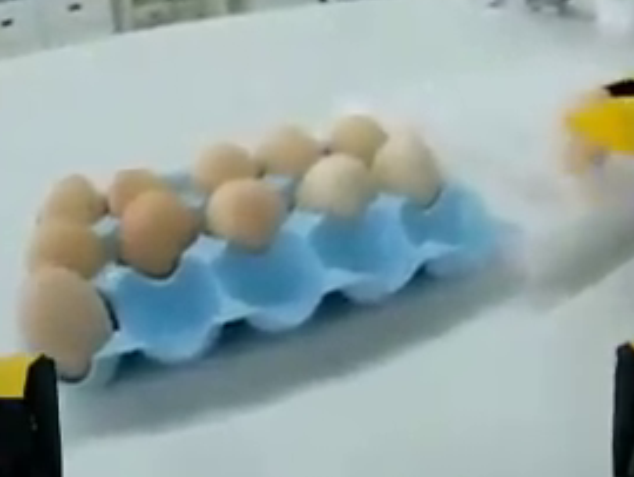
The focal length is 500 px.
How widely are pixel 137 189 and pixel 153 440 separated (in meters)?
0.134

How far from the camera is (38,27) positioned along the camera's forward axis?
2.197 meters

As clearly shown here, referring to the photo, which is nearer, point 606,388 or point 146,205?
point 606,388

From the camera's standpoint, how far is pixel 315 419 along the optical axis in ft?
0.640

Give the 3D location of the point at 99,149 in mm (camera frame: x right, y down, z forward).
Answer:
(-209, -78, 442)

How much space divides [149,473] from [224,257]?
105mm

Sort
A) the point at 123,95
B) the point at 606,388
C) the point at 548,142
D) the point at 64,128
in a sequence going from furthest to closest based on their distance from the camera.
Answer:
the point at 123,95 → the point at 64,128 → the point at 548,142 → the point at 606,388

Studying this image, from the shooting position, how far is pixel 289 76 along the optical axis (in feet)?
1.962

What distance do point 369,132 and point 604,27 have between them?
760 mm

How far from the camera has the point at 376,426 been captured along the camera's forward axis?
0.190m

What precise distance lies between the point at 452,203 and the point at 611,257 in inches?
4.08

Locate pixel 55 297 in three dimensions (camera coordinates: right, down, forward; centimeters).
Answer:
(-10.7, 2.9, 18.6)

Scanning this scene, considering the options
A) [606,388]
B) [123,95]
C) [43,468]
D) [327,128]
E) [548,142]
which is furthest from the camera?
[123,95]

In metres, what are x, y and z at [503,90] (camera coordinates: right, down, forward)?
(0.208, -0.157, 0.508)

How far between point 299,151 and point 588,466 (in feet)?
0.748

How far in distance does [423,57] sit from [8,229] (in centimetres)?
54.9

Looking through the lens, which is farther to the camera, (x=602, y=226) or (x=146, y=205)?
(x=602, y=226)

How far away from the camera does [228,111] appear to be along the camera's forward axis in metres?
0.501

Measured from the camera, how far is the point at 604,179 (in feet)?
1.080

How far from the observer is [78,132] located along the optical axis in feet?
1.578

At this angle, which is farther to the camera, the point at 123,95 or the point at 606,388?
the point at 123,95

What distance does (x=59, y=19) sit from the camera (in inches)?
87.39

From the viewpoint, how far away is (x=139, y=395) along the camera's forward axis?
206mm
